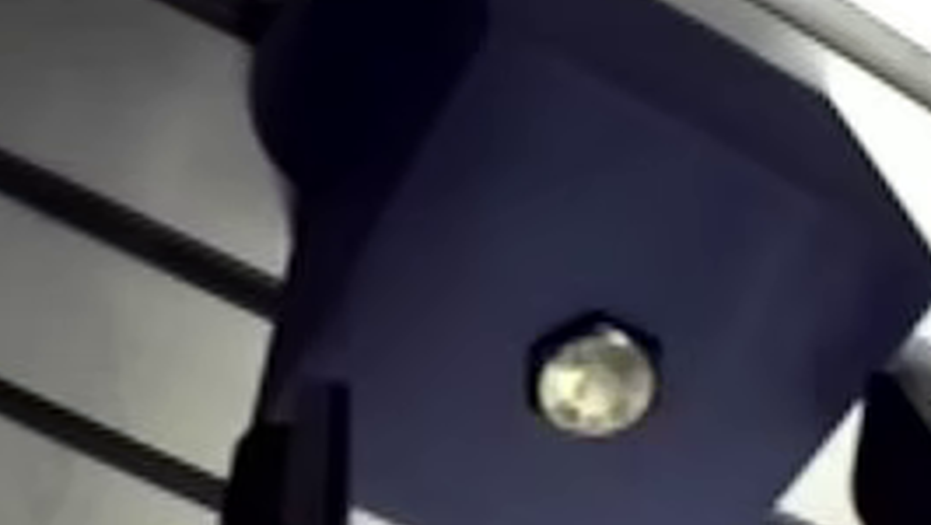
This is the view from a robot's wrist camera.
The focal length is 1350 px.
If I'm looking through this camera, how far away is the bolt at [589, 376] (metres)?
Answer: Roughly 0.182 m from the viewpoint.
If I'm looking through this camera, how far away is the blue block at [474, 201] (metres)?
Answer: Roughly 0.172 m from the viewpoint.
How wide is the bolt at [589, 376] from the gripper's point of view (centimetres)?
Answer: My estimate is 1.8 cm.
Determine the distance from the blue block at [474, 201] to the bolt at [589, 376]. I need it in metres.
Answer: 0.030 m or so.
